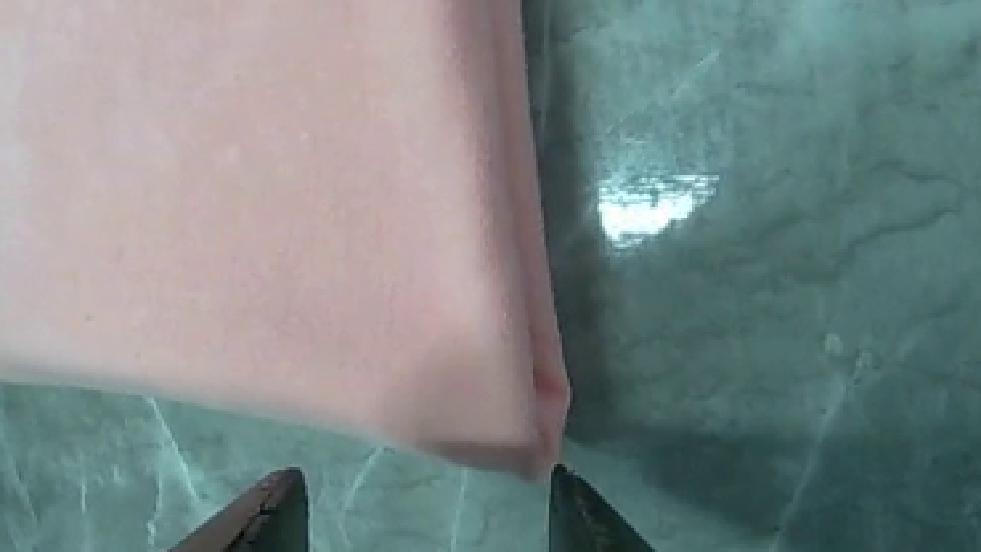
do i go right to grab the pink cloth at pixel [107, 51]?
A. No
B. Yes
=> A
how far do I still have to push forward to be even with the pink cloth
A. 6.9 cm
B. 10.7 cm
=> A
